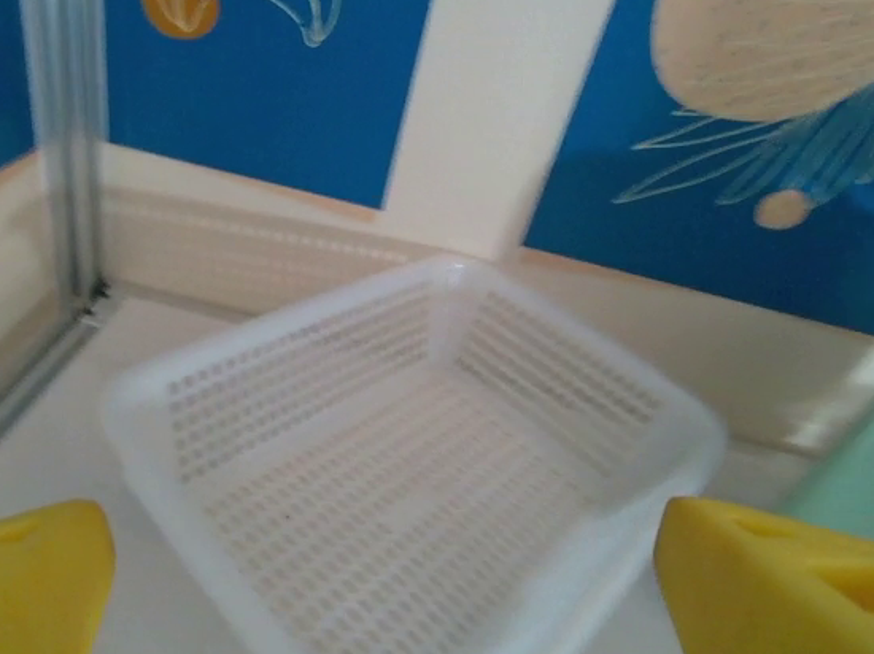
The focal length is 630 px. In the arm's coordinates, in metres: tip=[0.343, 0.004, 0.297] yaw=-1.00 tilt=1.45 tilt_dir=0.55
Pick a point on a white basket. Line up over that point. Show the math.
White basket: pixel (420, 443)
Spot straight below the gripper: below the image
Gap right in the image ≈ 0.092 m
Gap up in the image ≈ 0.295 m
Image right, in the arm's axes = (cos(yaw), sin(yaw)) = (cos(-1.00), sin(-1.00)) = (0.540, -0.841)
Image up, in the arm's axes = (-sin(yaw), cos(yaw)) = (0.841, 0.540)
Move = gap right · image right + gap up · image up = 0.092 · (0.540, -0.841) + 0.295 · (0.841, 0.540) = (0.298, 0.082) m
Goal = tip + move = (0.343, 0.004) + (0.298, 0.082) = (0.641, 0.086) m
Distance to move = √(0.298² + 0.082²) = 0.309 m
Lined up to begin with (within 0.02 m)? 0.309 ≥ 0.02, so no
